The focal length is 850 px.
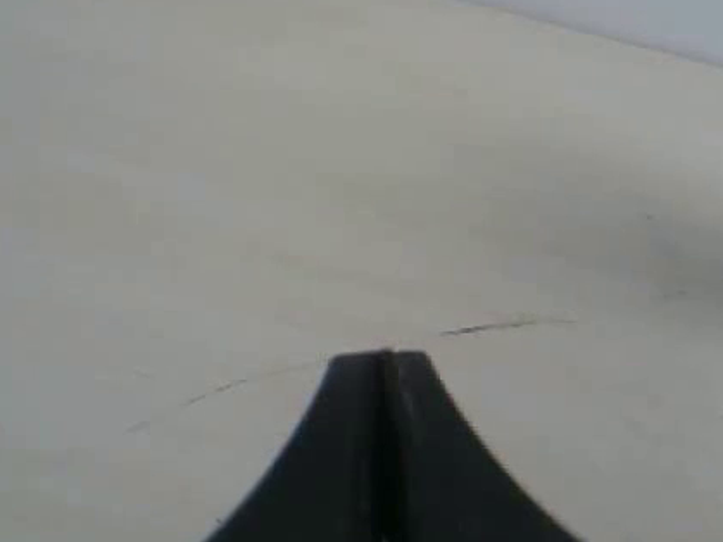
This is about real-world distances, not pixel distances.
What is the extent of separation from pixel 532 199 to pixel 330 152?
111 millimetres

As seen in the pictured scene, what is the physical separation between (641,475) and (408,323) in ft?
0.353

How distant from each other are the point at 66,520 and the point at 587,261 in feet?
0.868

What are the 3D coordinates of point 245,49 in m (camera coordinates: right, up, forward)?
(-0.072, 0.138, 0.521)

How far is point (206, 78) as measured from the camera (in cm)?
48.6

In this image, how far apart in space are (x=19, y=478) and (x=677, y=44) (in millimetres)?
547

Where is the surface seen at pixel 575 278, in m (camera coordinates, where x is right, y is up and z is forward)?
(0.103, -0.004, 0.411)

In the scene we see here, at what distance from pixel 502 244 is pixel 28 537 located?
0.246 meters

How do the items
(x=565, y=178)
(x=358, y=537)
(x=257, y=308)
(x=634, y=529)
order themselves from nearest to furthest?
(x=358, y=537)
(x=634, y=529)
(x=257, y=308)
(x=565, y=178)

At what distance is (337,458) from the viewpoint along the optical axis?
0.089 metres

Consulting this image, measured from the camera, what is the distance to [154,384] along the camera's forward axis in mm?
320

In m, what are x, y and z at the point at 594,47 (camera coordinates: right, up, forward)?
(0.174, 0.166, 0.620)

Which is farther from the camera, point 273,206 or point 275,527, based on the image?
point 273,206

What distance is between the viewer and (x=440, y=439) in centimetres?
9.2

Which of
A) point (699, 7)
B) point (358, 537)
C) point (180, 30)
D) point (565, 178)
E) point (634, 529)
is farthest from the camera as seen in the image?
point (699, 7)

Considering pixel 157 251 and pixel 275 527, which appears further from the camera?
pixel 157 251

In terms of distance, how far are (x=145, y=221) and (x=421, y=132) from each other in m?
0.177

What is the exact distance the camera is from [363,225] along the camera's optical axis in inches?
16.19

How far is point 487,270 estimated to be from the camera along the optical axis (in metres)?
0.403

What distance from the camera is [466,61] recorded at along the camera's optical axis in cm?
56.4

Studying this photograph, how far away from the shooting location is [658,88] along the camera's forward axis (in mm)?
584

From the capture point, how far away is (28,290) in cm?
34.2

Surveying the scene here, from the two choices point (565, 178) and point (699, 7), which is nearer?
point (565, 178)
